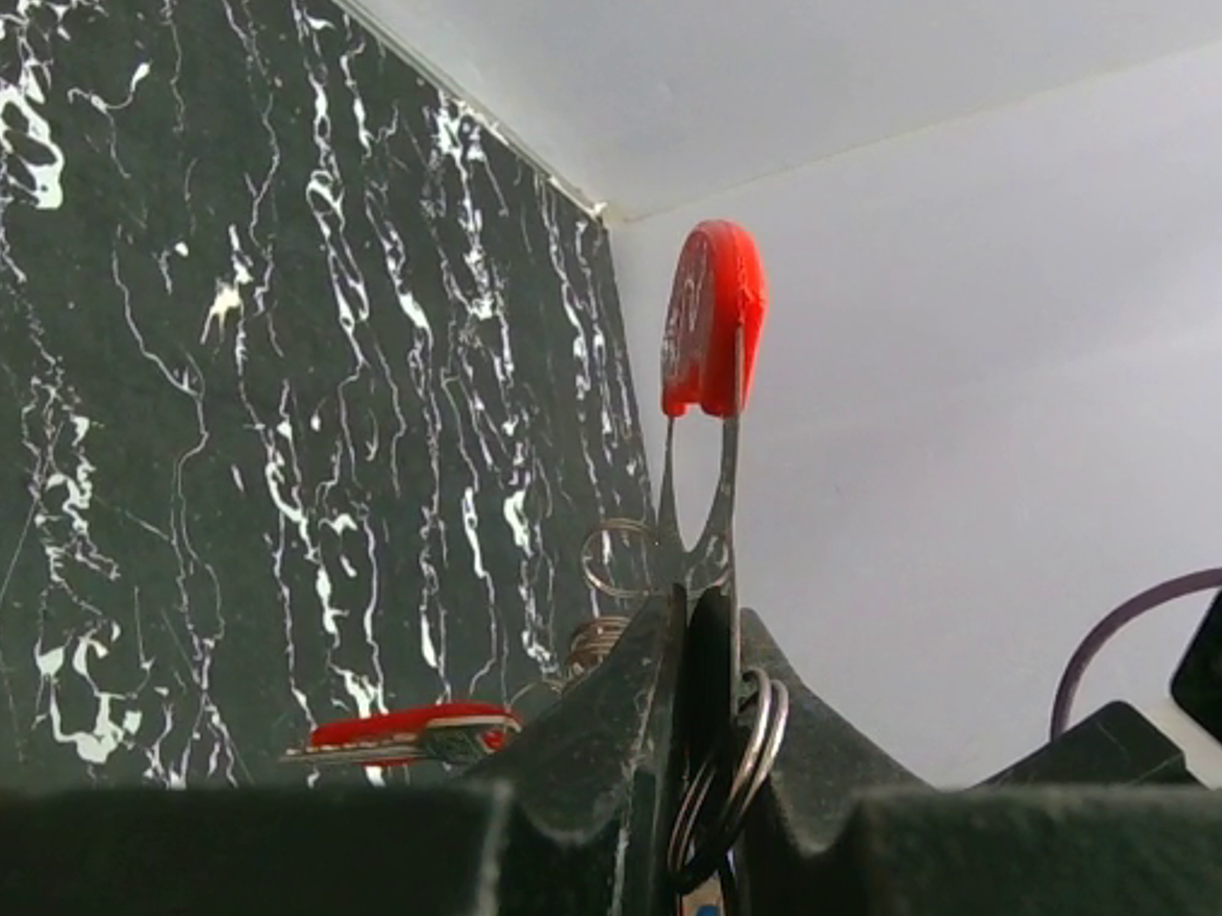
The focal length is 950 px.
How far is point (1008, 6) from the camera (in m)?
0.69
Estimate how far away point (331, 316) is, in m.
0.46
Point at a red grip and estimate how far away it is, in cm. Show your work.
Location: (721, 285)
Edge pixels: (697, 406), (734, 224)
Apparent size = √((734 − 697)² + (406 − 224)²) = 186 px
Physical size ≈ 2.3 cm
Depth = focal length × physical size ÷ apparent size = 950 × 2.3 ÷ 186 = 11.7 cm
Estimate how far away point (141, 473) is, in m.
0.34
